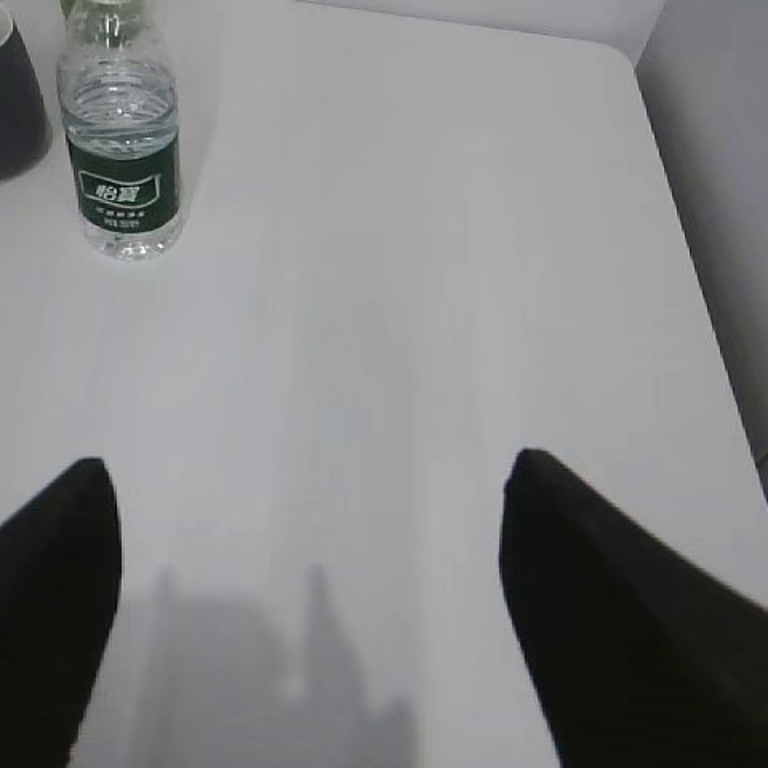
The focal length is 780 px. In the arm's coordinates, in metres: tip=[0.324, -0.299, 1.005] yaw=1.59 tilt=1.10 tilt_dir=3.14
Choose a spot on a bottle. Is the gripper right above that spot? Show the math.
Bottle: at (117, 84)
Where the gripper would land: below the image
Error right in the image ≈ -0.080 m
Error up in the image ≈ 0.263 m
Image right, in the arm's axes = (cos(yaw), sin(yaw)) = (cos(1.59), sin(1.59)) = (-0.019, 1.000)
Image up, in the arm's axes = (-sin(yaw), cos(yaw)) = (-1.000, -0.019)
Move = error right · image right + error up · image up = -0.080 · (-0.019, 1.000) + 0.263 · (-1.000, -0.019) = (-0.261, -0.085) m
Target = tip + move = (0.324, -0.299) + (-0.261, -0.085) = (0.063, -0.384) m
Distance to move = √((-0.261)² + (-0.085)²) = 0.274 m
Lined up (within 0.02 m)? 0.274 ≥ 0.02, so no
